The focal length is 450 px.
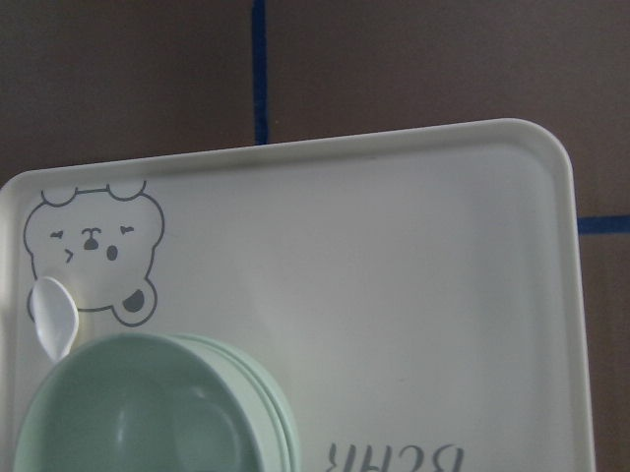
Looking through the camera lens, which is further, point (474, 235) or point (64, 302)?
point (64, 302)

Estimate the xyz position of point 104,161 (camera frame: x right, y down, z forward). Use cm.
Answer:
(-15.0, -5.2, 32.4)

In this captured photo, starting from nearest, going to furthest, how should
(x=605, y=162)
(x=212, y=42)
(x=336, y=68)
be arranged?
(x=605, y=162), (x=336, y=68), (x=212, y=42)

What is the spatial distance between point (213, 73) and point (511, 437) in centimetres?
29.2

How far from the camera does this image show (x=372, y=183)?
28.1cm

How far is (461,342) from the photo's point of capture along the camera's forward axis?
0.260 meters

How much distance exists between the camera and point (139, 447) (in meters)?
0.266

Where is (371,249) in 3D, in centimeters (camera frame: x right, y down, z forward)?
(3.4, 0.9, 27.7)

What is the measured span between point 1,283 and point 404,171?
0.292 meters

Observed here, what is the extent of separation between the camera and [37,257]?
1.068 ft

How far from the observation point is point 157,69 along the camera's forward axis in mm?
323

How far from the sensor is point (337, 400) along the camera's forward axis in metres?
0.271

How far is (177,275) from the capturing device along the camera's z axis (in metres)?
0.301

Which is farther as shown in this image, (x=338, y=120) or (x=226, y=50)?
(x=226, y=50)

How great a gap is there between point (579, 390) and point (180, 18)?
346mm

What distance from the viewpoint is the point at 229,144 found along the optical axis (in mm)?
305

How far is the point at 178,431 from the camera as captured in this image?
0.887ft

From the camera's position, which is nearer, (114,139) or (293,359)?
(293,359)

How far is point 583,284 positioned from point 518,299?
0.116 ft

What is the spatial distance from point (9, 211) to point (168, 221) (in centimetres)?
12.5

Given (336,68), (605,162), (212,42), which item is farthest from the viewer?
(212,42)

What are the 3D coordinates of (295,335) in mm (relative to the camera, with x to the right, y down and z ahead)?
(-13, 63, 281)

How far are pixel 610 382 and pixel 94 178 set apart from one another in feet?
1.132
